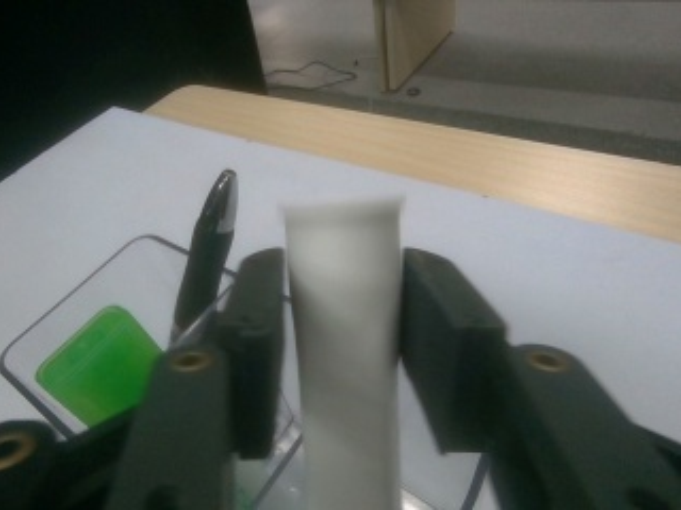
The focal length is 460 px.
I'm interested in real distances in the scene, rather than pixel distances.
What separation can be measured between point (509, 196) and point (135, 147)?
1.047 feet

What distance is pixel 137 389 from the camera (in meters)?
0.105

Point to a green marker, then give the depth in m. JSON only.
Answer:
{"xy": [98, 360], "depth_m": 0.101}

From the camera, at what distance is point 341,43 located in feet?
7.201

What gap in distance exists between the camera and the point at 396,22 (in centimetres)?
165.9

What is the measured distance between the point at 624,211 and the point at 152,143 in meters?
0.374

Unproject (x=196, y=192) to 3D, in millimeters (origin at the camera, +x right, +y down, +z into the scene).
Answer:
(-110, -48, 347)

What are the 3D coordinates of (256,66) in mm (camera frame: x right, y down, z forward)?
(-240, -535, 1296)

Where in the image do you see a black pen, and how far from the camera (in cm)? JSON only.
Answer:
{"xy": [207, 249], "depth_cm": 12.6}

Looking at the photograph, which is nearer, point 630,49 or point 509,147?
point 509,147

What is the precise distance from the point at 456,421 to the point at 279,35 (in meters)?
2.611

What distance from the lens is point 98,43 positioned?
0.864 m

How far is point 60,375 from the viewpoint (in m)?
0.100

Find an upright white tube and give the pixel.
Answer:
[345, 392]

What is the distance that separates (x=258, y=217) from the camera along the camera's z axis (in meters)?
0.315

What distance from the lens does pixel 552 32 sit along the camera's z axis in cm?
197.6

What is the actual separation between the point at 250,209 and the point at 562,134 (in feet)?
4.698

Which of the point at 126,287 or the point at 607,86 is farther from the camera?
the point at 607,86

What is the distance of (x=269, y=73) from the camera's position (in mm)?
2082

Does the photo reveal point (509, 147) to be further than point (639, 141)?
No
